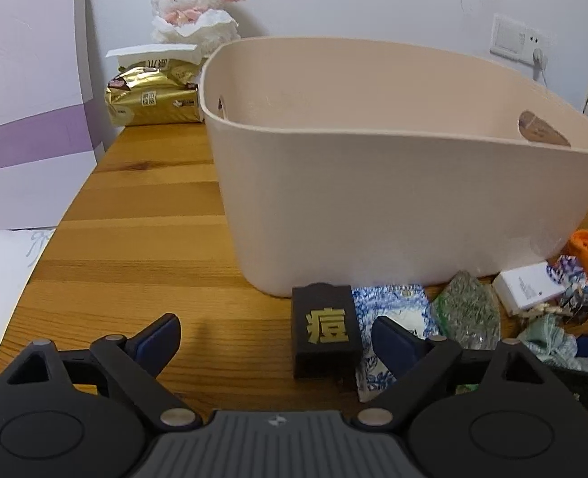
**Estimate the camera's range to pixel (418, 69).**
Roughly 293 mm.

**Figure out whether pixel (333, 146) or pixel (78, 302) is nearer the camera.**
Should be pixel (333, 146).

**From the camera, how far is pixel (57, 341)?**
That's 174 mm.

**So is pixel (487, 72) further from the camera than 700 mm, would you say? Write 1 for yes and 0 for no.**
0

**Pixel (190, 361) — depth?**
About 176 mm.

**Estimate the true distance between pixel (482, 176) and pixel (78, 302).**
~258 mm

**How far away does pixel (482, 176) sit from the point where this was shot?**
140 mm.

